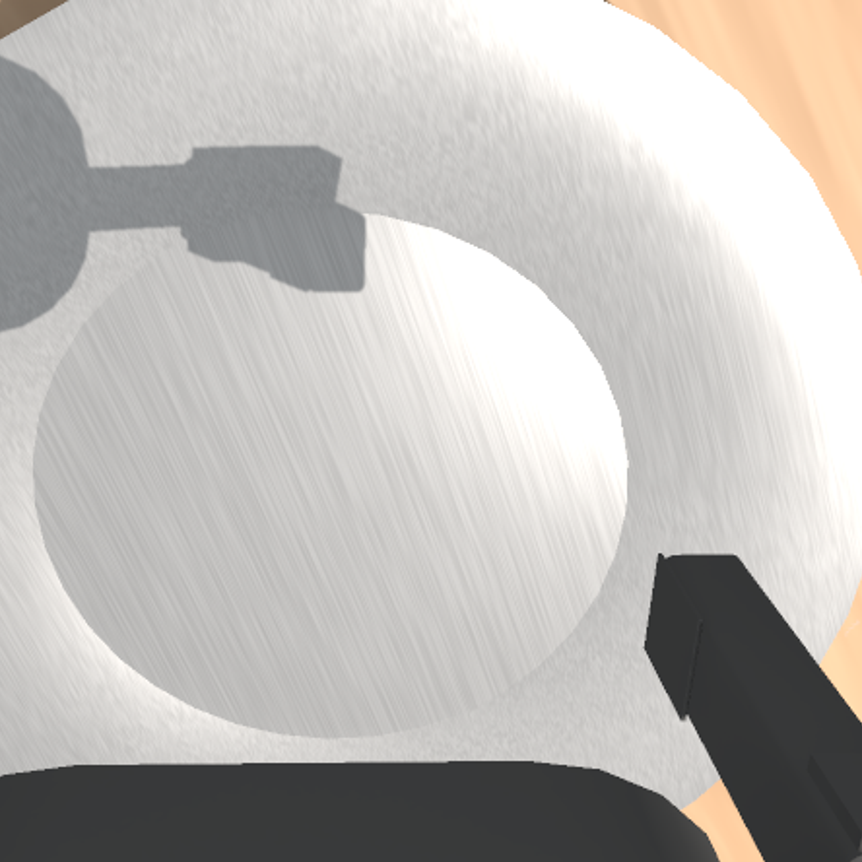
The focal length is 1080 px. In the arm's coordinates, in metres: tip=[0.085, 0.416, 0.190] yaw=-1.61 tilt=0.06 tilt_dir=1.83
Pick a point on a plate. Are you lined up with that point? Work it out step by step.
Plate: at (336, 383)
Going straight down, the gripper lands at: (322, 333)
Offset right in the image ≈ 0.003 m
Offset up in the image ≈ -0.012 m
Image right, in the arm's axes = (cos(yaw), sin(yaw)) = (cos(-1.61), sin(-1.61)) = (-0.039, -0.999)
Image up, in the arm's axes = (-sin(yaw), cos(yaw)) = (0.999, -0.039)
Move = offset right × image right + offset up × image up = 0.003 × (-0.039, -0.999) + (-0.012) × (0.999, -0.039) = (-0.012, -0.003) m
New position = tip + move = (0.085, 0.416) + (-0.012, -0.003) = (0.073, 0.413) m
Length of the move = √((-0.012)² + (-0.003)²) = 0.012 m
Lined up (within 0.02 m)? 0.012 < 0.02, so yes
